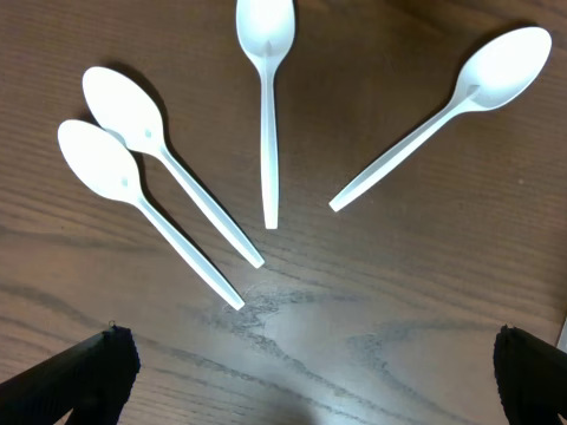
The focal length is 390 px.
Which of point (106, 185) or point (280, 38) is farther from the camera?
point (106, 185)

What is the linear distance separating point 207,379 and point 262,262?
0.10 metres

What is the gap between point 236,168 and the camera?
10.36 inches

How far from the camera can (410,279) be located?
0.840ft

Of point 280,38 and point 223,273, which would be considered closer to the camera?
point 280,38

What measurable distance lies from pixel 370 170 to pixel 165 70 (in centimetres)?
15.3

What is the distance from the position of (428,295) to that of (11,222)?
0.30 metres

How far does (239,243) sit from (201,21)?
0.492 feet

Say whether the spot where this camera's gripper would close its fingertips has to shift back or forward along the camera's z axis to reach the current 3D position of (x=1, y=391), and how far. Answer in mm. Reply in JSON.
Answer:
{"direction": "back", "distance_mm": 30}

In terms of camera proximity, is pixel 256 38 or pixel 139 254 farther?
pixel 139 254

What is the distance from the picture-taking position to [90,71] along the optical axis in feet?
0.83

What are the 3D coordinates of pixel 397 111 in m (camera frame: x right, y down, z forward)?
(0.075, -0.066, 0.247)

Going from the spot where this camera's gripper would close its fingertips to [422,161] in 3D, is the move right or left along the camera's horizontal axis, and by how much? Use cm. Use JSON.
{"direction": "right", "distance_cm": 8.6}

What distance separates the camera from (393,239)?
25.5 cm

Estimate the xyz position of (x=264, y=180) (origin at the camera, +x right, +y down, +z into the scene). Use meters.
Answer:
(-0.013, -0.022, 0.260)

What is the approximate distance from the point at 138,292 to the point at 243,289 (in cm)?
7.6

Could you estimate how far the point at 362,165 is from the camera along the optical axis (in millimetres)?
253

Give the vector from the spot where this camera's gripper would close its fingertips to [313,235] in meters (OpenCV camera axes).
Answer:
(0.015, -0.018, 0.166)

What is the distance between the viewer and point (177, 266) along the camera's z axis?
274mm

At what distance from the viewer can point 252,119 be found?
0.26 meters

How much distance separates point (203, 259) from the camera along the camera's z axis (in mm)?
271

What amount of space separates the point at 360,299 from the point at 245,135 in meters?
0.14

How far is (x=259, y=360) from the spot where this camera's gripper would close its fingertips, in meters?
0.19

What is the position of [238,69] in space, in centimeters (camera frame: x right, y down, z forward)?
(-3.0, -9.5, 25.7)

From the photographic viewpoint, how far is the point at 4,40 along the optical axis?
27.5cm
